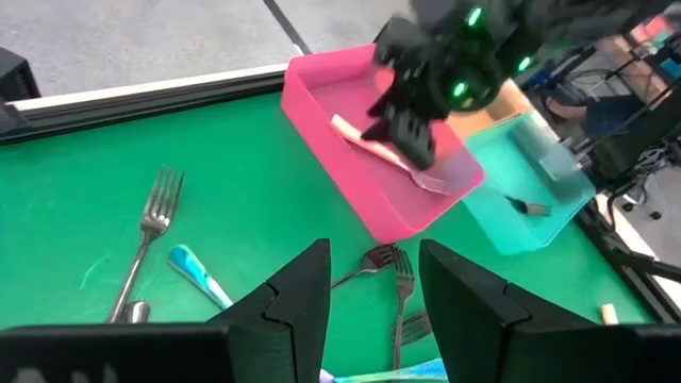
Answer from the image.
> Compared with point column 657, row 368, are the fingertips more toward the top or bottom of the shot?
The fingertips are nearer the top of the shot than point column 657, row 368.
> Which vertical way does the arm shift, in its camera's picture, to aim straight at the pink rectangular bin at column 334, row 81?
Judging by the wrist camera, the tool tip reaches alignment with the pink rectangular bin at column 334, row 81 by moving up.
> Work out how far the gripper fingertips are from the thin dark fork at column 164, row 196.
The straight-line distance between the gripper tips and the thin dark fork at column 164, row 196 is 28.8 cm.
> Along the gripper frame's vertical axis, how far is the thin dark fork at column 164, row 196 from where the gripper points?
The TCP, moving up or down in the gripper's own frame to center on the thin dark fork at column 164, row 196, needs to go 5.9 cm down.
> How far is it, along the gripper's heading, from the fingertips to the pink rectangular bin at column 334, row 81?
Projected onto the approach axis, the distance from the fingertips to the pink rectangular bin at column 334, row 81 comes to 44.1 cm.
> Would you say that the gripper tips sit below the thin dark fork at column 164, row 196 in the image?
Yes.
